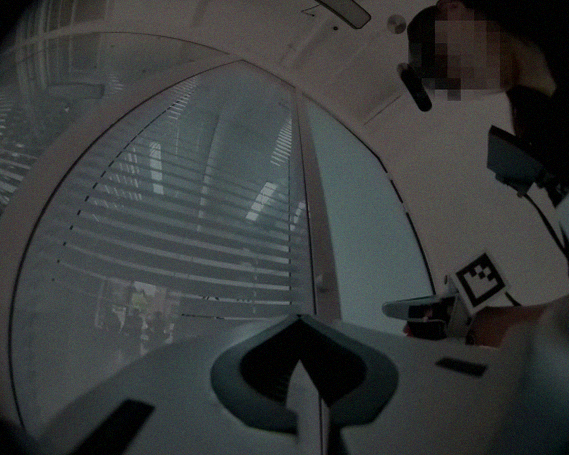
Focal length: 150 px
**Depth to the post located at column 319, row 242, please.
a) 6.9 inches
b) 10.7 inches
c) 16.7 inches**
b) 10.7 inches

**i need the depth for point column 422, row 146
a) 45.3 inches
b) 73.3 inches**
a) 45.3 inches

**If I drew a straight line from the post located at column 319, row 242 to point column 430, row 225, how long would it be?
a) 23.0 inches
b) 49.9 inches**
b) 49.9 inches

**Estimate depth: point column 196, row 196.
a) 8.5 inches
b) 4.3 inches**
a) 8.5 inches

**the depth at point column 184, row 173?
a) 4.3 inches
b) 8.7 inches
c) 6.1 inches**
b) 8.7 inches

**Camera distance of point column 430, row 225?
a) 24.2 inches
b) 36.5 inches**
b) 36.5 inches

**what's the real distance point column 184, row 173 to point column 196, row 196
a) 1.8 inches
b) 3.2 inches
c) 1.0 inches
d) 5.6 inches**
a) 1.8 inches

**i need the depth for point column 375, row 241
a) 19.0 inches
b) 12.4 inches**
a) 19.0 inches

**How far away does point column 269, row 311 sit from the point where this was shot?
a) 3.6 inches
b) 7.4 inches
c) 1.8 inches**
b) 7.4 inches

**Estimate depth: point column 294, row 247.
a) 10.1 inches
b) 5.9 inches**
a) 10.1 inches

